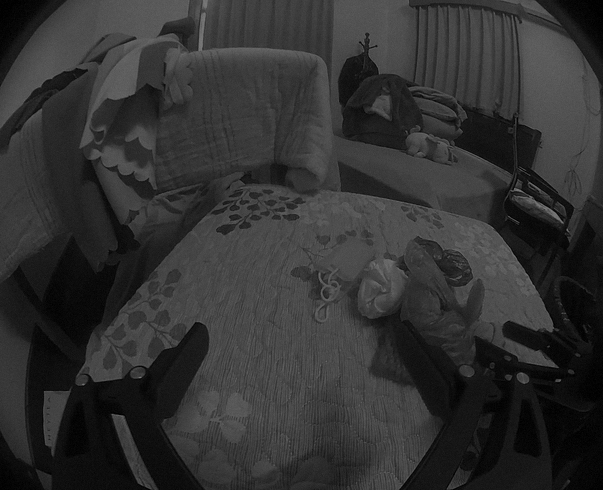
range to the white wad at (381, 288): 0.19 meters.
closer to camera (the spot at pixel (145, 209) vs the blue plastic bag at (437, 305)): The blue plastic bag at (437, 305).
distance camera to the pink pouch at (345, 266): 0.24 meters.
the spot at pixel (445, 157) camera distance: 1.03 meters.
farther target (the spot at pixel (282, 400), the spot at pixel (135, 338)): The spot at pixel (135, 338).
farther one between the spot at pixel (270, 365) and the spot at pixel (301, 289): The spot at pixel (301, 289).
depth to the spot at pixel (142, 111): 0.23 meters.
